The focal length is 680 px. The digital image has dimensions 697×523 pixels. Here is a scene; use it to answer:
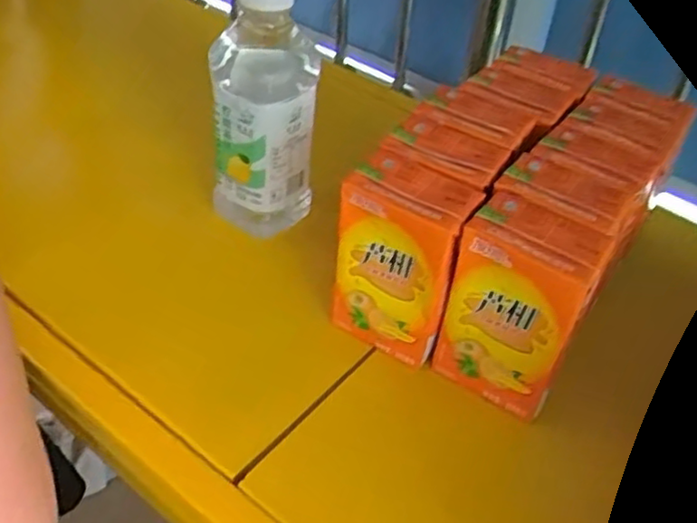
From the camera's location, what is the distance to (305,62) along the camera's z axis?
448mm

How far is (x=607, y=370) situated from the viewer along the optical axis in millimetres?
605

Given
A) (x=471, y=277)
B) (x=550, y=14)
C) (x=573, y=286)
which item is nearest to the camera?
(x=573, y=286)

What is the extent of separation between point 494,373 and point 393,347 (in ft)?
0.199

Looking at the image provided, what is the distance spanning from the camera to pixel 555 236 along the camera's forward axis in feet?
1.070

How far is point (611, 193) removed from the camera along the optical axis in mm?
349

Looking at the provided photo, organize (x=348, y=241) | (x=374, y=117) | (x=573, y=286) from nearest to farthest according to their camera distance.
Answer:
(x=573, y=286) → (x=348, y=241) → (x=374, y=117)

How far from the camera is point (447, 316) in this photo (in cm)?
37.0

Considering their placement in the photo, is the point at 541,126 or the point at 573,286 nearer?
the point at 573,286

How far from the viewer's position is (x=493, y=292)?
0.341 m

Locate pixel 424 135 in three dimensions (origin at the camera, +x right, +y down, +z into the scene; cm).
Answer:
(4.4, -7.3, 39.2)

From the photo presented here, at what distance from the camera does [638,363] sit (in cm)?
59.1

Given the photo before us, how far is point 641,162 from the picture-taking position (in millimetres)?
371

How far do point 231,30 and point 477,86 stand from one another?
0.159 m

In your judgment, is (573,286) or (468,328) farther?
(468,328)

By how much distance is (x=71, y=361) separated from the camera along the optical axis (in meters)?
0.390

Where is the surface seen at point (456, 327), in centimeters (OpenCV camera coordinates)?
(5.8, 3.5, 36.9)

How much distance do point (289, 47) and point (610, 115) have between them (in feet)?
0.678

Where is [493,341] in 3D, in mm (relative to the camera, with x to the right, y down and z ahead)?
(77, 42, 360)

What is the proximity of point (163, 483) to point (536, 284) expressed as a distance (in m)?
0.211

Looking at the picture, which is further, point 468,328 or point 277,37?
point 277,37

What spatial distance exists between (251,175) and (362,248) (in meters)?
0.114

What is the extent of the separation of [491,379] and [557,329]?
59 millimetres
